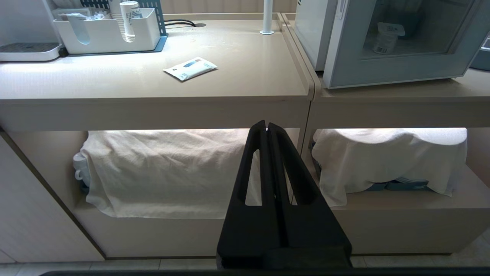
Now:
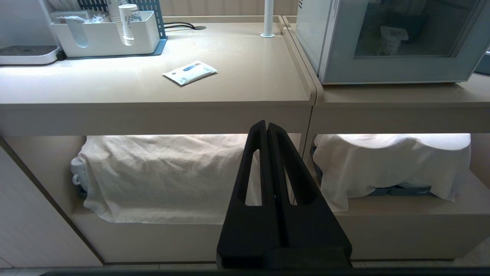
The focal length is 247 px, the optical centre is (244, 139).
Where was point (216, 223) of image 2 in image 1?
[216, 218]
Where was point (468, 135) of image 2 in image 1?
[464, 130]
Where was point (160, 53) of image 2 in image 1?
[160, 50]
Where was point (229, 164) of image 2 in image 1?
[229, 159]
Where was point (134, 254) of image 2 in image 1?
[136, 249]
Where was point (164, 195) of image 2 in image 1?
[165, 190]
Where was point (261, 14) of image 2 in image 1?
[260, 12]
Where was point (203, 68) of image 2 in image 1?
[204, 64]
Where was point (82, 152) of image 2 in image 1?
[84, 148]
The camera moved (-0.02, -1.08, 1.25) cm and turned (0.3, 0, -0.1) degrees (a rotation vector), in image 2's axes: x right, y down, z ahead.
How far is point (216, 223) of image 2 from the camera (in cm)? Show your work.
In image 1: (216, 218)
Lens distortion: small
With the camera's turn undone = (216, 218) rotated by (-0.3, 0, 0.1) degrees = (216, 219)
Parallax in y = 219 - 223 = -4 px, too small to triangulate
Depth ≈ 91.1 cm
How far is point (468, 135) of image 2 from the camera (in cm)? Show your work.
In image 1: (464, 130)
Lens distortion: small
With the camera's turn undone = (464, 130) rotated by (-0.3, 0, 0.1) degrees = (464, 132)
Parallax in x = 464 - 468 = -4 px, too small to triangulate
Depth ≈ 85.3 cm
